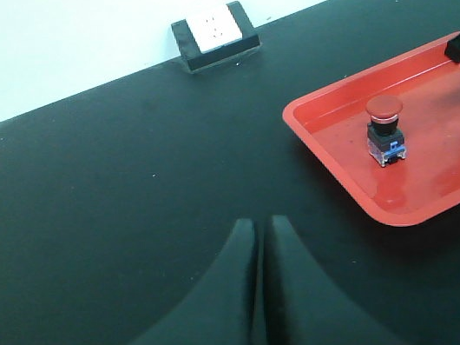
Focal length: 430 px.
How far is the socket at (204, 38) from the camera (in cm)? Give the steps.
Real size: about 14.5 cm
Edge pixels: (178, 48), (250, 23)
Apparent size = sqrt((250 - 178)^2 + (48 - 23)^2) = 76 px
Distance = focal length * real size / apparent size = 430 * 14.5 / 76 = 82.0 cm
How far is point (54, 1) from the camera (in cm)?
75.1
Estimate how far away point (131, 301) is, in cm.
43.1
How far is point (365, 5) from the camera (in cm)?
86.8
